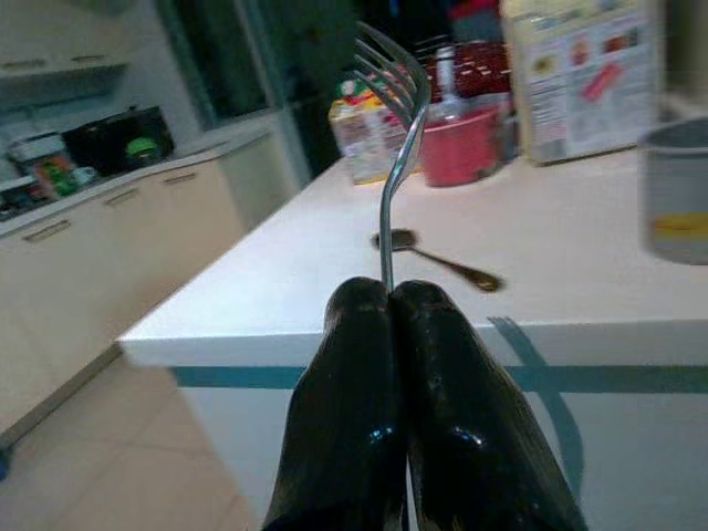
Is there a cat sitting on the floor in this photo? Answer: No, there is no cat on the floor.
Is the separation between the spot at pixel (x=576, y=423) and the camera under 130 mm? Answer: no
I need the actual distance from the spot at pixel (x=387, y=355) to the spot at pixel (x=262, y=277), not the on-screen one. Answer: ~425 mm
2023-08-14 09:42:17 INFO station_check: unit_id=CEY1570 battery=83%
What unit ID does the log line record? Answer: The log line records the unit ID CEY1570.
The spot at pixel (x=608, y=63) vs the spot at pixel (x=387, y=355), which is nearer the lens? Answer: the spot at pixel (x=387, y=355)
What distance separates the grey cup at (x=675, y=187) from the camera? Answer: ~281 mm
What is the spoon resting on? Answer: The spoon is resting on the white countertop.
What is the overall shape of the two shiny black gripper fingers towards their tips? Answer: Tapered with rounded tips
